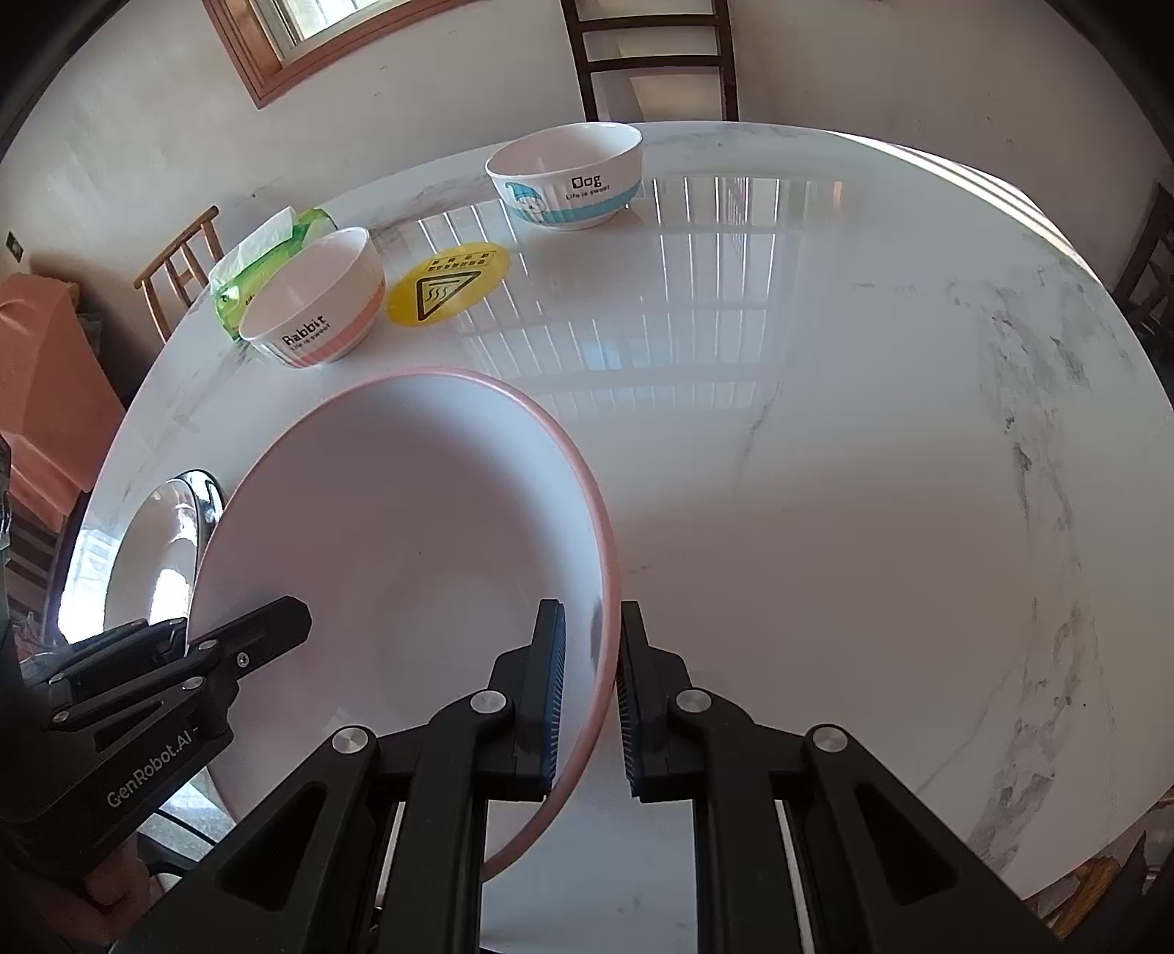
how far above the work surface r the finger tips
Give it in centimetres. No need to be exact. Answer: 4
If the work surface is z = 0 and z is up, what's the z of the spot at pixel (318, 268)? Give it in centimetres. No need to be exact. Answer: 5
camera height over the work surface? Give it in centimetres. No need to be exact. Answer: 17
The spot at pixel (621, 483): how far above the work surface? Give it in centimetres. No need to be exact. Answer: 0
